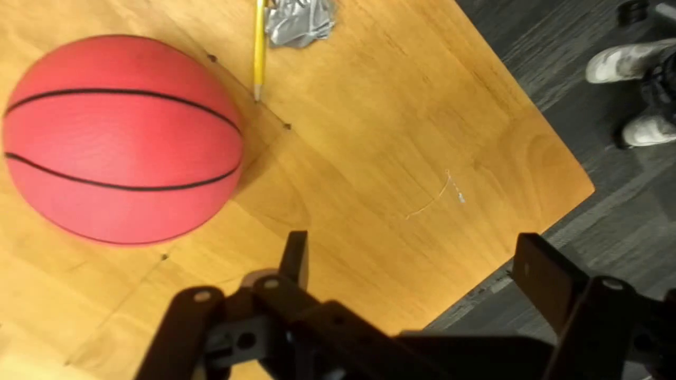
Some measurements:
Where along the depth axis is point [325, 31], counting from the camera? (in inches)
Estimated at 10.2 in.
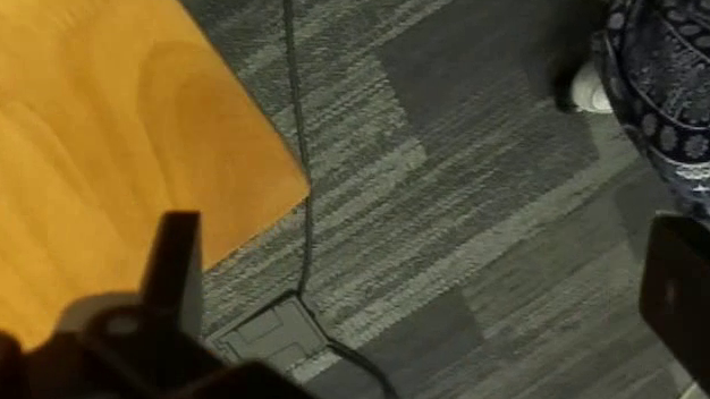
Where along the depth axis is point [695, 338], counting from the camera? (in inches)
Estimated at 6.0 in.
